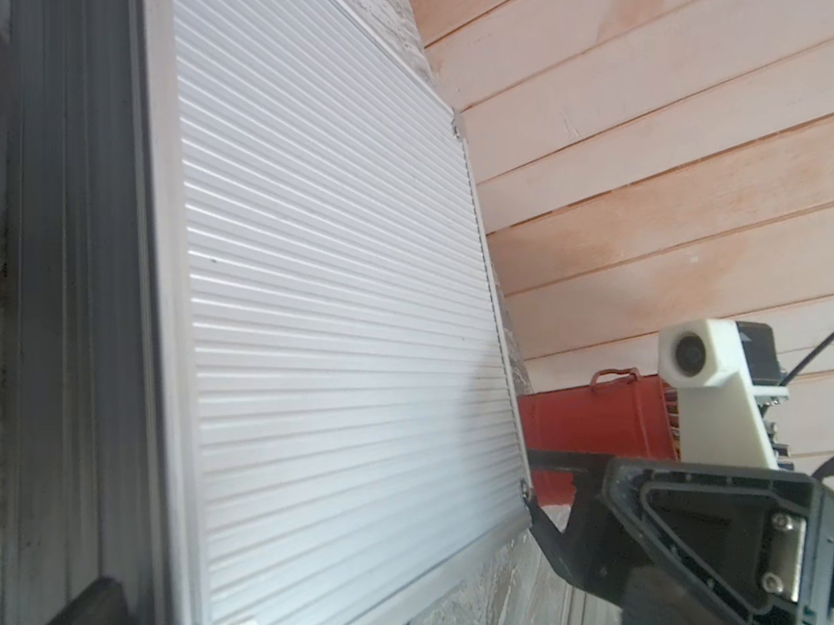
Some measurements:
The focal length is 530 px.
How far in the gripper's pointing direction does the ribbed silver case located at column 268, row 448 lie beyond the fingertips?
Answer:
2.9 centimetres
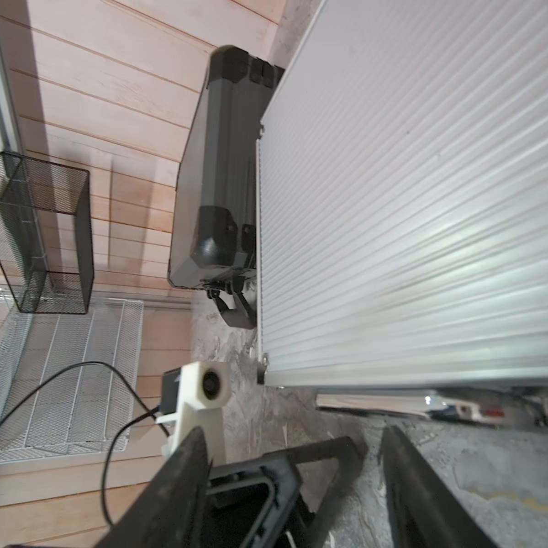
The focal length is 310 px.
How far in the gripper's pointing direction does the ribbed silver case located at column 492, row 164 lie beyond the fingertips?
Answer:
2.4 centimetres
